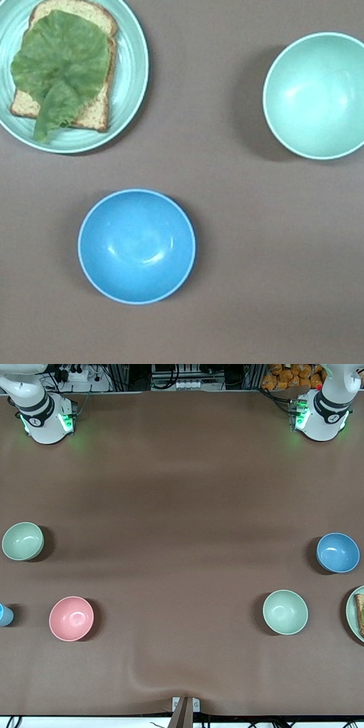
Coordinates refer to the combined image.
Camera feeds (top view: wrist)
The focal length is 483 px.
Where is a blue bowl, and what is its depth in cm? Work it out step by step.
Position in the image: (136, 246)
Edges: (77, 246), (197, 246)
Size in pixels = 197 - 77 = 120 px
Real size: about 13.9 cm
Depth = focal length * real size / size in pixels = 483 * 13.9 / 120 = 55.9 cm
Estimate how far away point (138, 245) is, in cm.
60.5
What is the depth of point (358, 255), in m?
0.602
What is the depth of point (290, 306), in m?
0.615
